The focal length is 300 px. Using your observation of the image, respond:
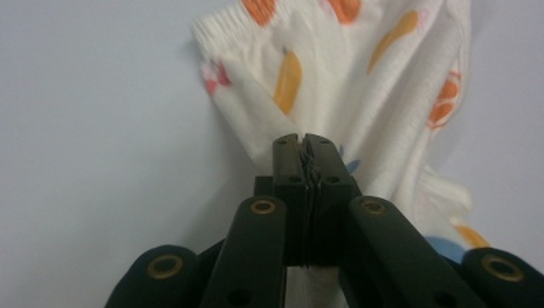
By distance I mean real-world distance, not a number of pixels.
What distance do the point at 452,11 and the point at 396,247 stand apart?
14.2cm

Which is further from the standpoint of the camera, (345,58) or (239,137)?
(345,58)

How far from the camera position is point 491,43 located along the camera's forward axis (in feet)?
0.578

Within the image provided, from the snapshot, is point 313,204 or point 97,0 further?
point 97,0

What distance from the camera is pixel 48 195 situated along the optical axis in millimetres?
131

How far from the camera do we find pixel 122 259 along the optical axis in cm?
12.3

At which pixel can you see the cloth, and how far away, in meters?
(366, 74), 0.148 meters

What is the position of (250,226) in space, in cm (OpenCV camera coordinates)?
(-0.5, 1.6, 6.7)

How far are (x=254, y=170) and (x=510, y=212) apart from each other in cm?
12.1

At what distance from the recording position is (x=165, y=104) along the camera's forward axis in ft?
0.490

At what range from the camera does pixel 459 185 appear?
13.6 cm

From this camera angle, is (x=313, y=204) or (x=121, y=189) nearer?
(x=313, y=204)

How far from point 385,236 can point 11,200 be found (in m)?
0.153

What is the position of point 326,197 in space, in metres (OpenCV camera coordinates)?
(0.015, 0.012, 0.081)

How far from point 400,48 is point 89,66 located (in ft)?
0.516

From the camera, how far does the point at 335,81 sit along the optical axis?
0.501ft

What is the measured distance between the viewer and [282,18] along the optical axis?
6.40 inches

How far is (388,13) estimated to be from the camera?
166mm
